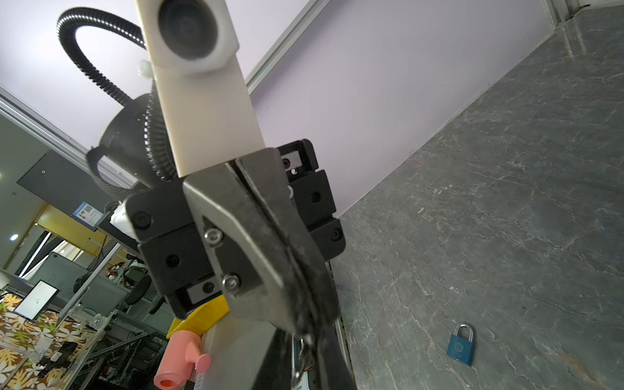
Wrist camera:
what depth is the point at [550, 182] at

14.4 inches

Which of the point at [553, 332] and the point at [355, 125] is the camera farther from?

The point at [355, 125]

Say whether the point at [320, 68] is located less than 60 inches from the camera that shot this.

Yes

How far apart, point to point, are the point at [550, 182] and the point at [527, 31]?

17.1 inches

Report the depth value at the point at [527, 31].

23.1 inches

